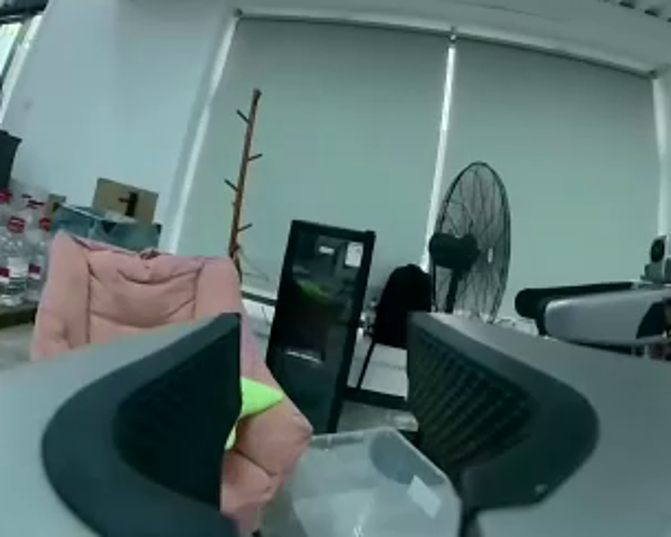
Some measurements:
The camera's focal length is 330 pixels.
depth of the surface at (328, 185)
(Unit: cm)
214 cm
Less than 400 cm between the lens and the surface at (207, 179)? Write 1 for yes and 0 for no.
1
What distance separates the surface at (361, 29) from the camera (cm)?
197 cm
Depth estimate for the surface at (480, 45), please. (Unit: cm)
190 cm
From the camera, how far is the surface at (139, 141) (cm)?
204 cm
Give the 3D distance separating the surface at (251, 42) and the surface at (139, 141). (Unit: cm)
114 cm
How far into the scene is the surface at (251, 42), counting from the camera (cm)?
206 cm
